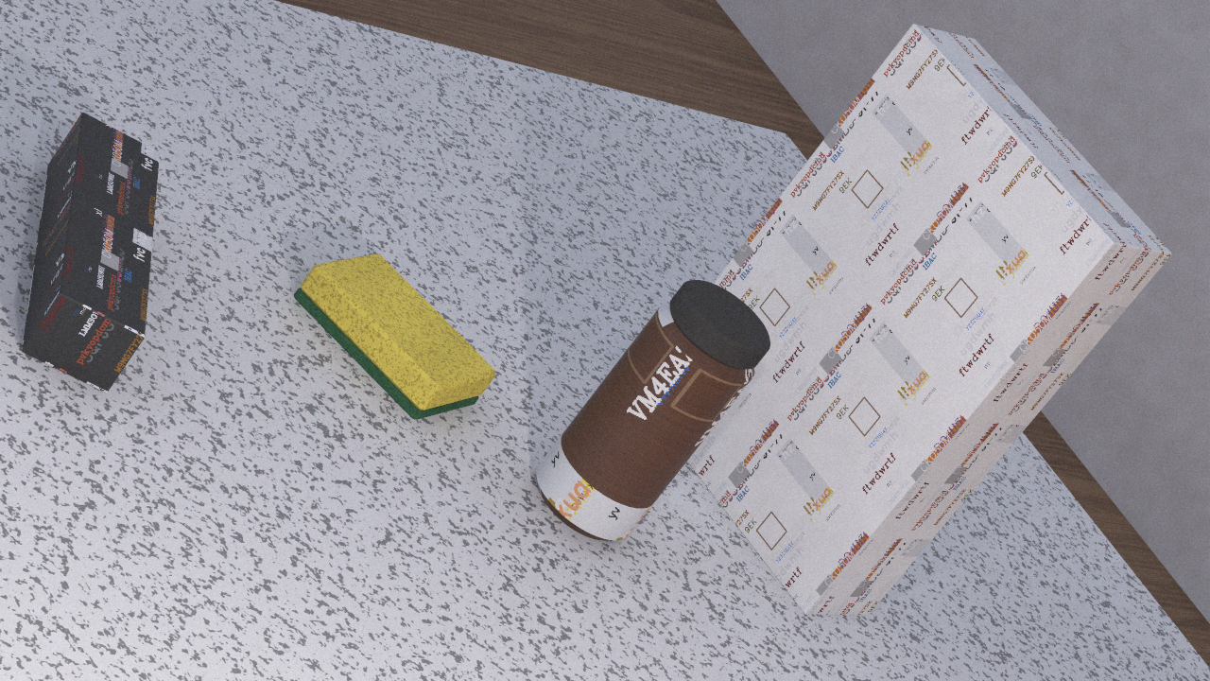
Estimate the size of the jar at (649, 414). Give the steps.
Real size ≈ 15.0 cm
Edges: (566, 524), (738, 299)
Size in pixels = √((738 - 566)² + (524 - 299)²) = 283 px
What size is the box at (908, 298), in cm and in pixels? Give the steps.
Real size ≈ 28.7 cm
Edges: (727, 514), (1053, 126)
Size in pixels = √((1053 - 727)² + (514 - 126)²) = 507 px
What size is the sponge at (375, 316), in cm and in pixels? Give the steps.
Real size ≈ 10.9 cm
Edges: (322, 263), (465, 406)
Size in pixels = √((465 - 322)² + (406 - 263)²) = 202 px
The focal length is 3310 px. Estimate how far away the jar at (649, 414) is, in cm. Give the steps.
Distance = focal length × real size / size in pixels = 3310 × 15.0 / 283 = 175.4 cm
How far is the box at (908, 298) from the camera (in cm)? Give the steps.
Distance = focal length × real size / size in pixels = 3310 × 28.7 / 507 = 187.4 cm
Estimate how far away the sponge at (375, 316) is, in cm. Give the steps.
Distance = focal length × real size / size in pixels = 3310 × 10.9 / 202 = 178.6 cm
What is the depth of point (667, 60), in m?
4.734
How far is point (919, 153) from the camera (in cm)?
181.2
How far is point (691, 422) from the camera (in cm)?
172.3
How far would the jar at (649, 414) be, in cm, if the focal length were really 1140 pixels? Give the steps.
Distance = focal length × real size / size in pixels = 1140 × 15.0 / 283 = 60.4 cm
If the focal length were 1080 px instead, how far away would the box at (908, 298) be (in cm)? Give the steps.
Distance = focal length × real size / size in pixels = 1080 × 28.7 / 507 = 61.1 cm
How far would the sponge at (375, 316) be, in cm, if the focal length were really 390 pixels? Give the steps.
Distance = focal length × real size / size in pixels = 390 × 10.9 / 202 = 21.0 cm
